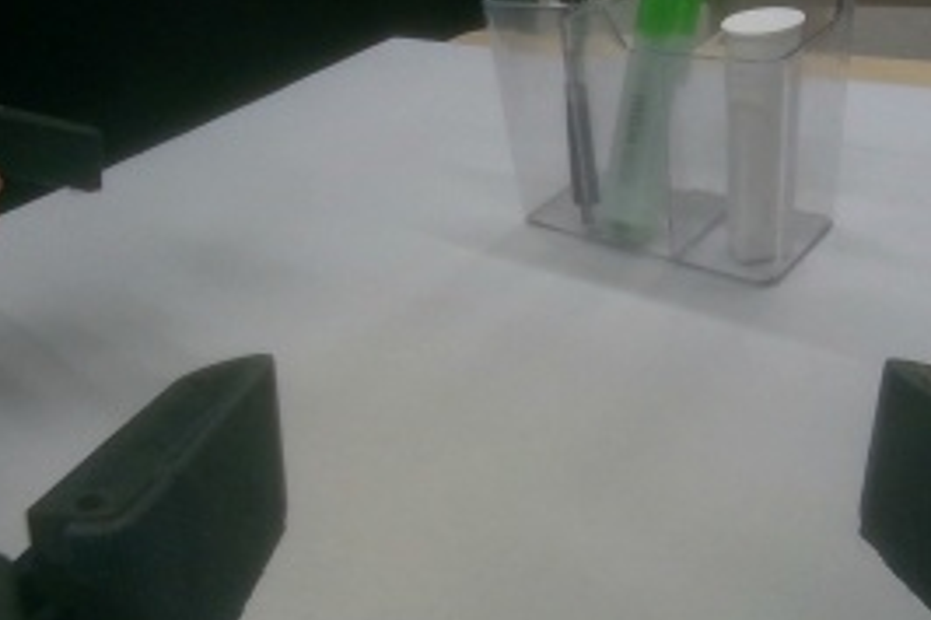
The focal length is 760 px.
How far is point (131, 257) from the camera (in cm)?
40.5
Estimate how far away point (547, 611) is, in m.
0.195
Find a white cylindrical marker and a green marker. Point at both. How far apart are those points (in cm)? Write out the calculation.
White cylindrical marker: pixel (764, 33), depth ≈ 24.6 cm
Green marker: pixel (635, 190), depth ≈ 30.2 cm
Difference across the image ≈ 5.1 cm
Depth difference = 30.2 − 24.6 = 5.6 cm
Distance = √(difference across the image² + depth difference²) = √(5.1² + 5.6²) = 7.6 cm
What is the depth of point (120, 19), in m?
0.818
